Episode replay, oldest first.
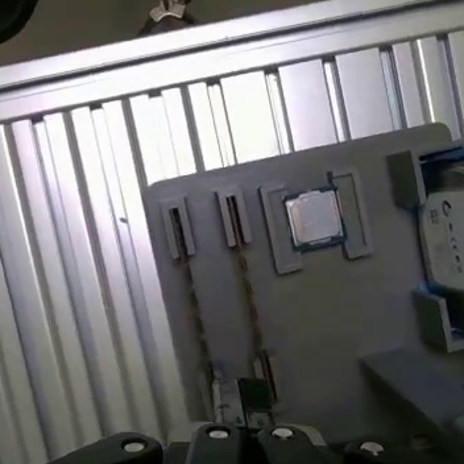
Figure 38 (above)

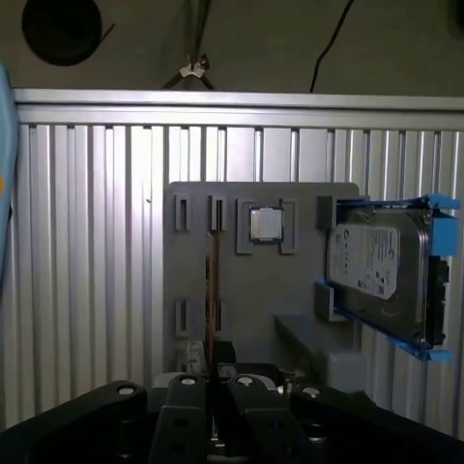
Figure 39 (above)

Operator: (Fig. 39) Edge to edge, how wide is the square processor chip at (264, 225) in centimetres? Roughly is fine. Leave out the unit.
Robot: 3
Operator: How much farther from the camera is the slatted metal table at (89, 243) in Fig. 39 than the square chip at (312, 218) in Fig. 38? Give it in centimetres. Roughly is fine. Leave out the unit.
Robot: 7
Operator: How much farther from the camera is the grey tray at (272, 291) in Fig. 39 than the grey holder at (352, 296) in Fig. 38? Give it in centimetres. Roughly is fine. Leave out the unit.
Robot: 6
